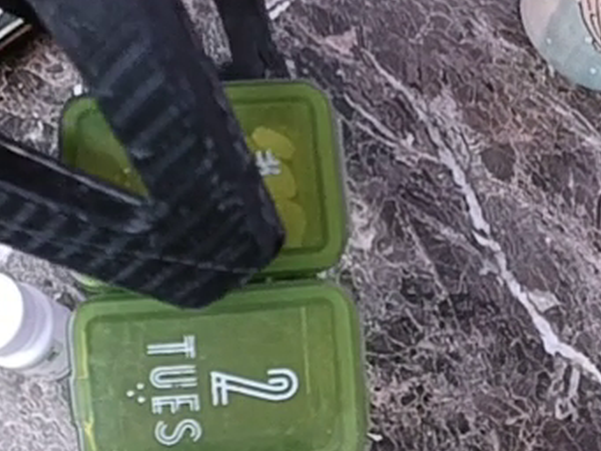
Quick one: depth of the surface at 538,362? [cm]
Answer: Estimated at 21.6 cm.
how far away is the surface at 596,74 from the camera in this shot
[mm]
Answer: Its depth is about 242 mm.
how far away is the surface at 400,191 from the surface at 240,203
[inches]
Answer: Roughly 6.9 in in a straight line.
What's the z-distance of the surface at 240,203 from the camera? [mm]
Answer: Roughly 68 mm.
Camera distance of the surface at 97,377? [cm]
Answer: Its depth is about 7.7 cm.
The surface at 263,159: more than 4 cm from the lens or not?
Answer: yes
